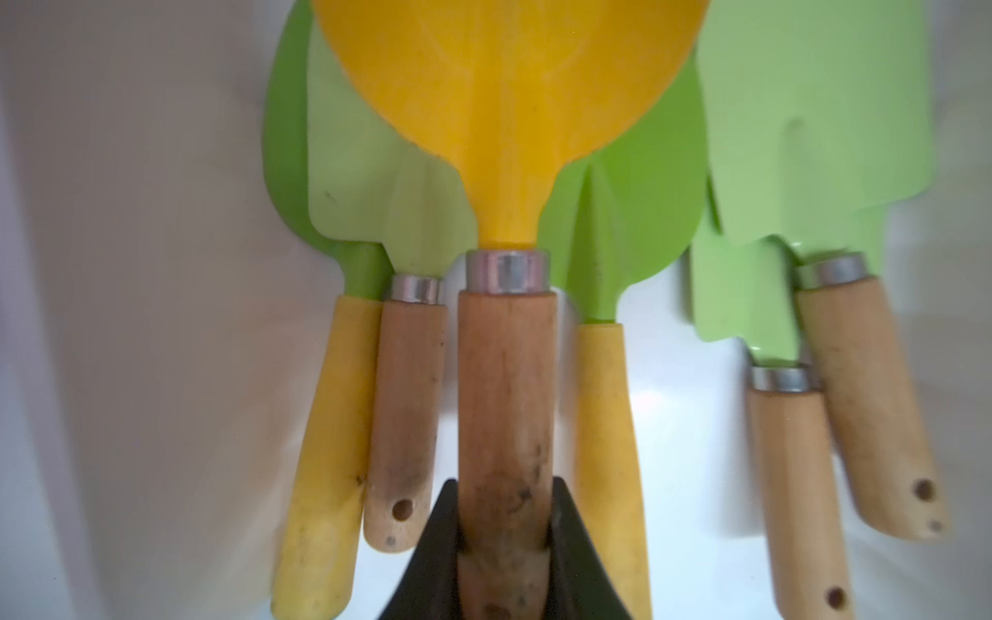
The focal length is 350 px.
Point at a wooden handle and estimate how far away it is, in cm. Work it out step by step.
Pixel: (508, 326)
Opposite edges: (459, 455), (551, 455)
Apparent span = 551 - 459 = 92 px
Real span: about 1.9 cm
Depth = focal length * real span / apparent span = 350 * 1.9 / 92 = 7.2 cm
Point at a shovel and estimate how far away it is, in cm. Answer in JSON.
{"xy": [621, 214], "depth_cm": 11.9}
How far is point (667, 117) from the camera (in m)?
0.111
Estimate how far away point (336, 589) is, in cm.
11.2
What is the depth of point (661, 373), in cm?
13.5
